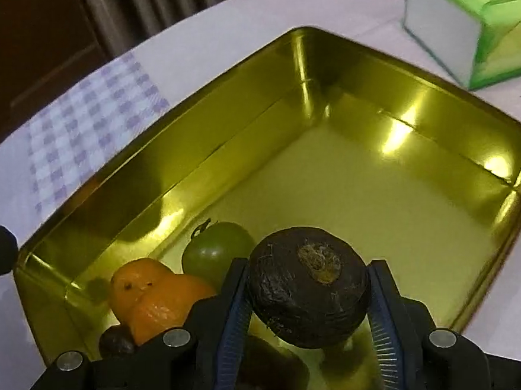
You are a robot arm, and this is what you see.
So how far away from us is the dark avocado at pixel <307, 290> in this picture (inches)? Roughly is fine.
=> 4
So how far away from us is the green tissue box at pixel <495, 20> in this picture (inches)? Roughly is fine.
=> 8
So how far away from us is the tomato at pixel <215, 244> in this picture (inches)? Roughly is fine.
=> 6
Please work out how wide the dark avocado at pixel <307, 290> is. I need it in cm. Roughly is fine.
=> 4
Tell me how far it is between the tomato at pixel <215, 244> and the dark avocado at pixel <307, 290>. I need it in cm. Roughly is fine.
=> 7
